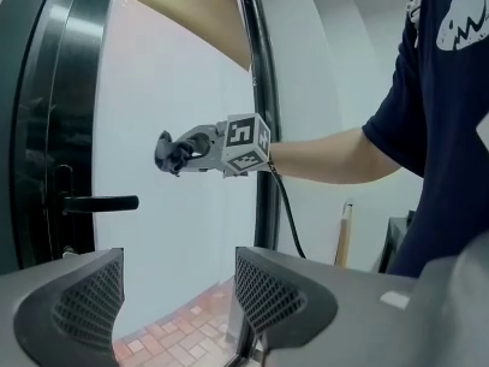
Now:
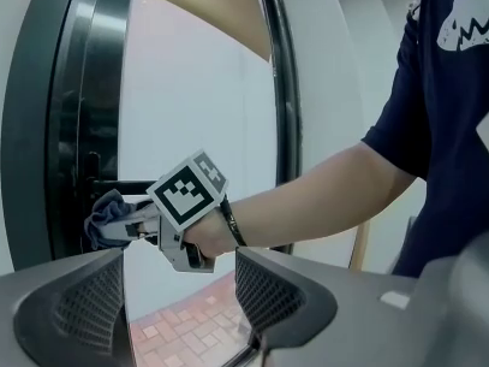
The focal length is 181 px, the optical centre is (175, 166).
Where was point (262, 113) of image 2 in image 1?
hidden
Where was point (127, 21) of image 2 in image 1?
[105, 24]
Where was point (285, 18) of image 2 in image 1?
[265, 29]
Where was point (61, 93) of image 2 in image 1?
[29, 100]
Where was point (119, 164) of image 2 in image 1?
[93, 178]
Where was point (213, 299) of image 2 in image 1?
[198, 309]
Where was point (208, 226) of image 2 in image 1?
moved
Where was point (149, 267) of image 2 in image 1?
[129, 285]
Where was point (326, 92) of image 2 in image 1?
[304, 100]
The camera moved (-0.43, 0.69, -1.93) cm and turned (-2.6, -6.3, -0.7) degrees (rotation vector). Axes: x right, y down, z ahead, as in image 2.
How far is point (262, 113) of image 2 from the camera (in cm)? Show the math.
Match in image 1: hidden, so can't triangulate
Depth by eye ≈ 65.7 cm
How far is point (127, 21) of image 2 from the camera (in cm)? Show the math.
Match in image 1: (105, 24)
Lens distortion: too large to triangulate
Depth by eye ≈ 33.4 cm
